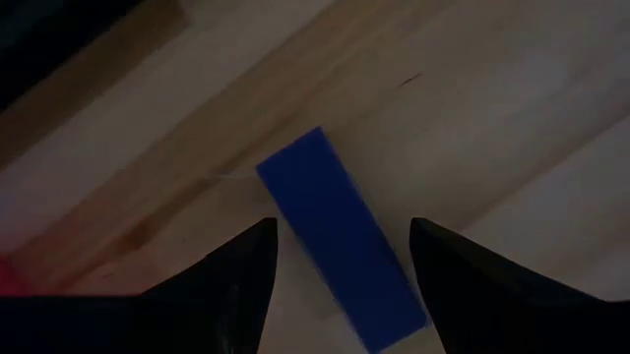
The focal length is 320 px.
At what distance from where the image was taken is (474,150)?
0.112 meters

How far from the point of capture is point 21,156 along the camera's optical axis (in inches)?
4.58

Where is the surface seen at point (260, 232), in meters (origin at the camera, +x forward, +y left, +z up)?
(0.093, 0.017, -0.015)

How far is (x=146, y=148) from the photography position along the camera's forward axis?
0.377 feet

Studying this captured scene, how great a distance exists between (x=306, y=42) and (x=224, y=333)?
0.093m

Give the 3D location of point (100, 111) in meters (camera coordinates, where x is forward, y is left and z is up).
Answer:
(0.114, 0.078, 0.025)

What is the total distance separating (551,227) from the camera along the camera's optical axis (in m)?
0.114

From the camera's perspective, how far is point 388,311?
103mm

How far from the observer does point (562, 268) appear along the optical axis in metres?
0.115

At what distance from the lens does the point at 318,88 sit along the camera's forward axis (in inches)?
4.40

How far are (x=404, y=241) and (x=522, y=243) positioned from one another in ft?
0.141

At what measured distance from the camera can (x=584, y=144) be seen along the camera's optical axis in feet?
0.365

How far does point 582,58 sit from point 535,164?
0.129ft

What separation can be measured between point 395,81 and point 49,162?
0.424 ft

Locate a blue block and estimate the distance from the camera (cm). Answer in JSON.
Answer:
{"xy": [339, 241], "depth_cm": 10.1}
